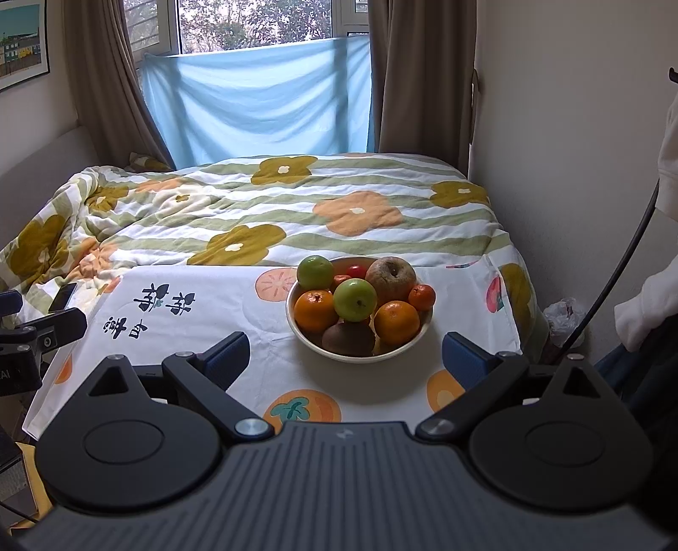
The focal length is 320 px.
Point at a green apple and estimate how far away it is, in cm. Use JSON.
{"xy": [354, 295], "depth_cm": 37.0}
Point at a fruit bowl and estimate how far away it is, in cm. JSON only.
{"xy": [382, 352], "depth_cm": 37.9}
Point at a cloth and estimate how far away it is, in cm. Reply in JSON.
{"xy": [422, 50], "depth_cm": 118.3}
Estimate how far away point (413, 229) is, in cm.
94.2
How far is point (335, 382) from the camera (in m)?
0.361
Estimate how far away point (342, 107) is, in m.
1.544
